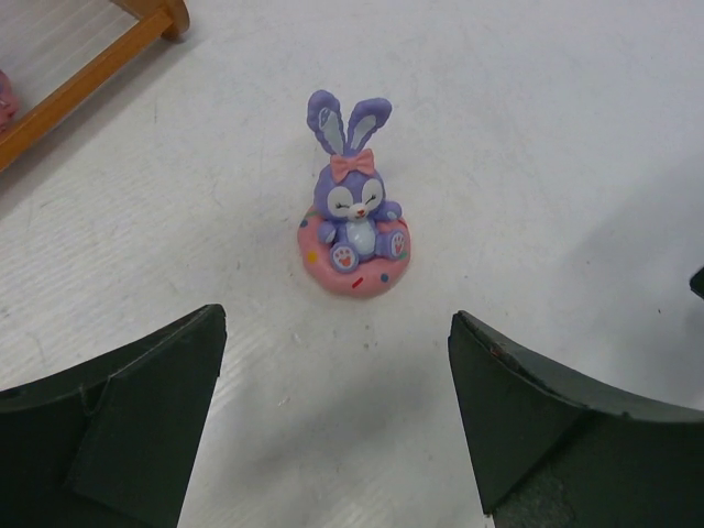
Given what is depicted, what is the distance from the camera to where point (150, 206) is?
238 millimetres

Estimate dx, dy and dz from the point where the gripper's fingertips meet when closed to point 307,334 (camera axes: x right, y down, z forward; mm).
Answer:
(-17, 18, 80)

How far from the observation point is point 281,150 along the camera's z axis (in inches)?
10.24

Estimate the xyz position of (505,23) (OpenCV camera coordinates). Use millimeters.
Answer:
(116, -184, 320)

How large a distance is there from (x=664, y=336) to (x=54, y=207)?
1.183 feet

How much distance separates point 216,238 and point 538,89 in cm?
24.4

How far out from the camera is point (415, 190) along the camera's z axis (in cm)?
26.5

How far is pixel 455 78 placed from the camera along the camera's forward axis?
29.6 centimetres

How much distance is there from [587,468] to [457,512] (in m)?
0.18

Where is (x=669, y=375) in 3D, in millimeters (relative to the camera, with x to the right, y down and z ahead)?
(190, 63, 254)

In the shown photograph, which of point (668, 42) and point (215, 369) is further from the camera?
point (668, 42)

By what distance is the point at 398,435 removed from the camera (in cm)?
22.1

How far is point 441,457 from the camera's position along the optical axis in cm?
22.1

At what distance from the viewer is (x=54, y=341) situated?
8.29 inches

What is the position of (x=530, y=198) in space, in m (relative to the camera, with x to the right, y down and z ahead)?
(0.116, -0.045, 0.276)

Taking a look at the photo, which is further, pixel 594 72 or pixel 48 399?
pixel 594 72

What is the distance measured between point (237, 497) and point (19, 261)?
0.533 ft

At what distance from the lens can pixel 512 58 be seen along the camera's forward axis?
31.0 centimetres

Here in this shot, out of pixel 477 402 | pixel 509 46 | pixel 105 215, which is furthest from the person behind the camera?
pixel 509 46

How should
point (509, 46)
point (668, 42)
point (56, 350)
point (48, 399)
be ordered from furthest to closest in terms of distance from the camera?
1. point (668, 42)
2. point (509, 46)
3. point (56, 350)
4. point (48, 399)

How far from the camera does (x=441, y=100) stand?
0.947 feet

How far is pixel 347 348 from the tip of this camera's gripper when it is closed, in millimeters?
85

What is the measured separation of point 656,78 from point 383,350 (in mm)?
301

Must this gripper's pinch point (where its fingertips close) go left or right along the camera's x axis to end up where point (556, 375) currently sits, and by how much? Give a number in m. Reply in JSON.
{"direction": "right", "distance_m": 0.048}

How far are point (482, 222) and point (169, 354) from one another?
0.688 feet

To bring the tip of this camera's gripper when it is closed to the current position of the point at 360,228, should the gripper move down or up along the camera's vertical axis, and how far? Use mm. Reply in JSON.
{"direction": "up", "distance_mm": 38}

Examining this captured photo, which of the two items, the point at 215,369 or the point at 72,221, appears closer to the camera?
the point at 215,369
